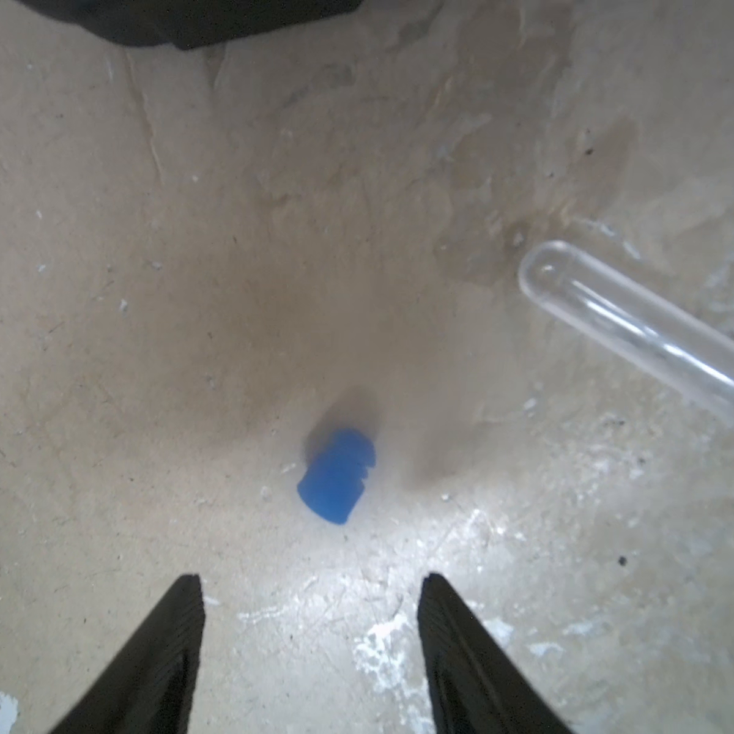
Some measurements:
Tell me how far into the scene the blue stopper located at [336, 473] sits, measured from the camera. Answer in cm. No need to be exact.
~11 cm.

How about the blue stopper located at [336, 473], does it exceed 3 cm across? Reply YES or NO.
NO.

